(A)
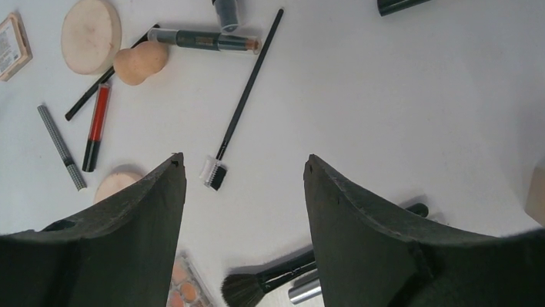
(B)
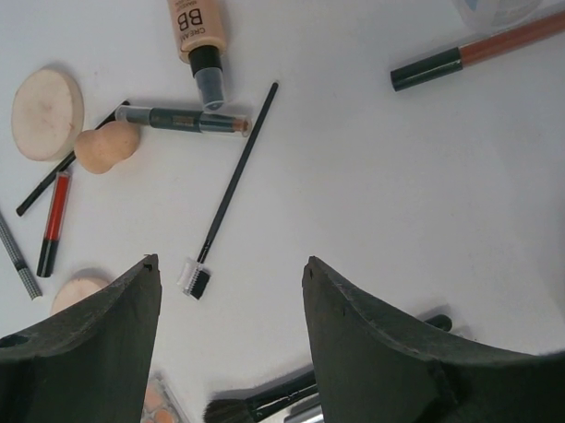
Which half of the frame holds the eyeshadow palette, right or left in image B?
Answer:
Left.
